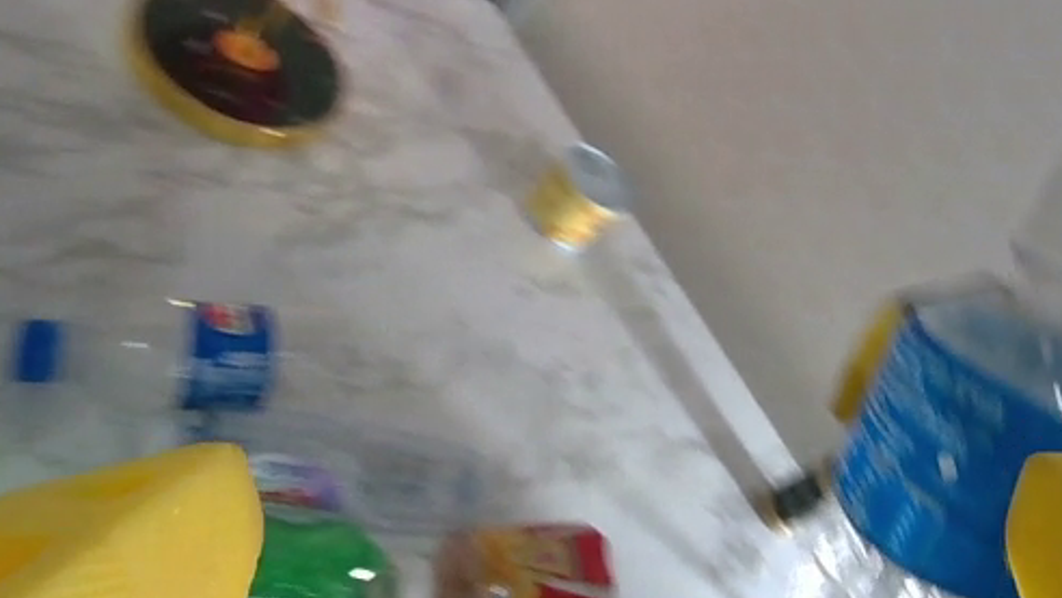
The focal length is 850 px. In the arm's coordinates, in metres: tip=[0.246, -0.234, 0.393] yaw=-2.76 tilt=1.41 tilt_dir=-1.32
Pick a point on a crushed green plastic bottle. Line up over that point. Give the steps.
Crushed green plastic bottle: at (322, 588)
Where the gripper would land: below the picture
Offset right in the picture ~ 0.068 m
Offset up in the picture ~ 0.130 m
Picture right, in the arm's axes = (cos(yaw), sin(yaw)) = (cos(-2.76), sin(-2.76)) = (-0.928, -0.372)
Picture up, in the arm's axes = (-sin(yaw), cos(yaw)) = (0.372, -0.928)
Move = offset right * picture right + offset up * picture up = 0.068 * (-0.928, -0.372) + 0.130 * (0.372, -0.928) = (-0.015, -0.146) m
Target = tip + move = (0.246, -0.234) + (-0.015, -0.146) = (0.231, -0.380) m
Length of the move = sqrt((-0.015)**2 + (-0.146)**2) = 0.147 m
Lined up to begin with (within 0.02 m)? 0.147 >= 0.02, so no
